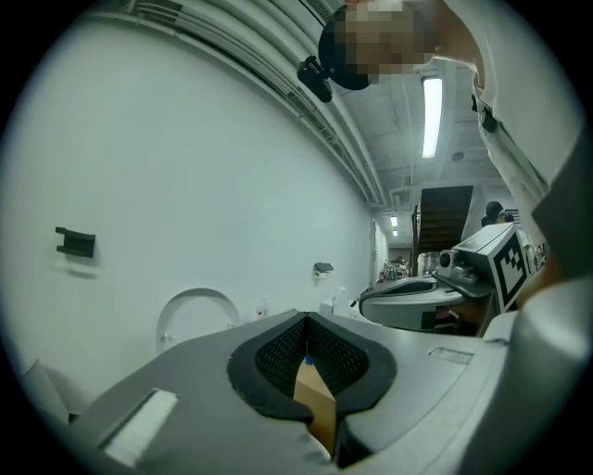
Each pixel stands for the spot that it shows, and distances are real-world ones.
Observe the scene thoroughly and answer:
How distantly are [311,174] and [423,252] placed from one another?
3.944 metres

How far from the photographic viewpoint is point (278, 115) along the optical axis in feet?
3.484

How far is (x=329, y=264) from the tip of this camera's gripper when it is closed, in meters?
1.495

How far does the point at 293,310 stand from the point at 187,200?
1.086 meters

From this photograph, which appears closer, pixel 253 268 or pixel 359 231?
pixel 253 268

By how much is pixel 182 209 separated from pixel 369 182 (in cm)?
263.3

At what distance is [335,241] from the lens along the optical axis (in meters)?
1.784

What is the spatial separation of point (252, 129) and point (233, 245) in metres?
0.851

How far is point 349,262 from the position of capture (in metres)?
2.173

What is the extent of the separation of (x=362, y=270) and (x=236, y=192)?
281.5cm

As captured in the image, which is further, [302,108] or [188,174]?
[302,108]

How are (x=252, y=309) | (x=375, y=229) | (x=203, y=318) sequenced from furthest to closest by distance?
(x=375, y=229)
(x=252, y=309)
(x=203, y=318)

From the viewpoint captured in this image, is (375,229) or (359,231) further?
(375,229)

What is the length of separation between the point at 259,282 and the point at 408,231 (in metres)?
5.315

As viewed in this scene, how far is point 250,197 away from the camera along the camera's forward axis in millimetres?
859

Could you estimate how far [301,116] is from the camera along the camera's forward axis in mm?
1151

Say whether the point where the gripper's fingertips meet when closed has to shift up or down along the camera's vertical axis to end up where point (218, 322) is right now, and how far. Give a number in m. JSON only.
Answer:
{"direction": "down", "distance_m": 0.284}

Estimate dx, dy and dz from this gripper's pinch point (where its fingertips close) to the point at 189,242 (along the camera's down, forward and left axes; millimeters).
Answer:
(-28, 471, 541)

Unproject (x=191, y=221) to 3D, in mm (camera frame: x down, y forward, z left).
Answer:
(-79, 589, 530)

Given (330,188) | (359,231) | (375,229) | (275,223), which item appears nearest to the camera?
(275,223)

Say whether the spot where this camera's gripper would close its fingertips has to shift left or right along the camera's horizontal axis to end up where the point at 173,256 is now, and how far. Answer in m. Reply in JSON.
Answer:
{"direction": "left", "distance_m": 0.589}

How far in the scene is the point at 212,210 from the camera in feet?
2.215

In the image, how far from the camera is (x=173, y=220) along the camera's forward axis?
1.719 feet

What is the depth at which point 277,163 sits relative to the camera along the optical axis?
105.0 cm

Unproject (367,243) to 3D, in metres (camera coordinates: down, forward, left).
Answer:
(0.150, 3.170, -1.650)

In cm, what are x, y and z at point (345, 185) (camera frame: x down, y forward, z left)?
(-86.8, 217.9, -76.8)

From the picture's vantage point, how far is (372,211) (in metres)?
3.704
